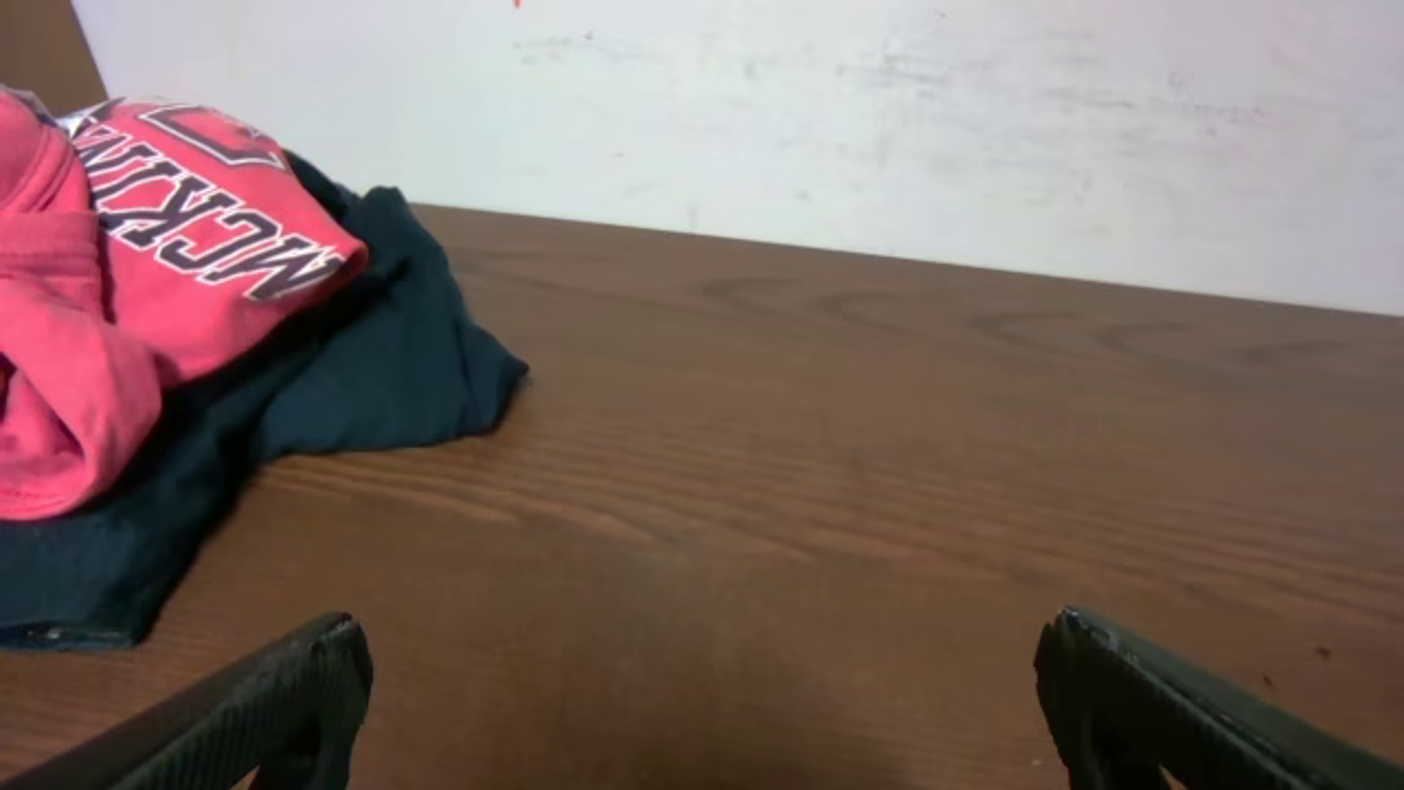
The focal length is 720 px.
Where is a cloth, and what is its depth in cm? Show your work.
Position in the image: (378, 374)
Opposite edges: (112, 645), (433, 242)
Apparent size = sqrt((433 - 112)^2 + (645 - 242)^2) = 515 px
Physical size ≈ 25.4 cm
Depth = focal length * physical size / apparent size = 720 * 25.4 / 515 = 35.5 cm
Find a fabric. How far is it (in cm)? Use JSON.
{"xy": [80, 391], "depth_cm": 25.0}
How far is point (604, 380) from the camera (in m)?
0.422
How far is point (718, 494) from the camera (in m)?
0.350
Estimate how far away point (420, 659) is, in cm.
26.3
